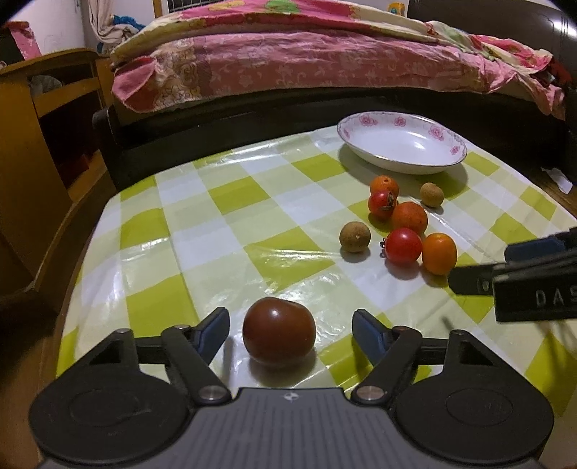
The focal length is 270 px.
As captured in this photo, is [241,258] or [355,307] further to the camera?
[241,258]

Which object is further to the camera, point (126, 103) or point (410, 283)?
point (126, 103)

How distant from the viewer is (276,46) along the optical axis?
319 mm

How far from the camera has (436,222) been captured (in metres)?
0.238

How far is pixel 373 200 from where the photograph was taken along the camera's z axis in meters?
0.234

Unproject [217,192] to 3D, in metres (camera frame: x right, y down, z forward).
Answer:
(-0.083, -0.066, 0.293)

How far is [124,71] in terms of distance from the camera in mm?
288

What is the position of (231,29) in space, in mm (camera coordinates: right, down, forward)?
(-93, -345, 307)

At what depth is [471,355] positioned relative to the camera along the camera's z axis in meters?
0.071

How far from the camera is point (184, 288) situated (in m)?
0.196

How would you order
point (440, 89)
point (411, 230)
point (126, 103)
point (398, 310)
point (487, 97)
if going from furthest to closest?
point (487, 97)
point (440, 89)
point (126, 103)
point (411, 230)
point (398, 310)

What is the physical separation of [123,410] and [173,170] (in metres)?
0.343

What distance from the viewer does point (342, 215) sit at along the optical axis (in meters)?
0.253

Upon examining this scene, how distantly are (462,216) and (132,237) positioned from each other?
345 millimetres

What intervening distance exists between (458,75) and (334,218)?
1.690 feet

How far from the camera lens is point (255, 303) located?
0.144 meters

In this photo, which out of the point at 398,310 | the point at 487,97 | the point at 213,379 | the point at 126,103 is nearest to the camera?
the point at 213,379

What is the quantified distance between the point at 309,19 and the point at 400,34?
197 mm

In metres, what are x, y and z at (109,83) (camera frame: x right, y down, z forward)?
(-0.887, -0.814, 0.895)

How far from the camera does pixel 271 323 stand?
131 mm

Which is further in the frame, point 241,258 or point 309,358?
point 241,258

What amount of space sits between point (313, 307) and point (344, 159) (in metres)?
0.229

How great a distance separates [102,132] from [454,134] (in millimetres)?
492
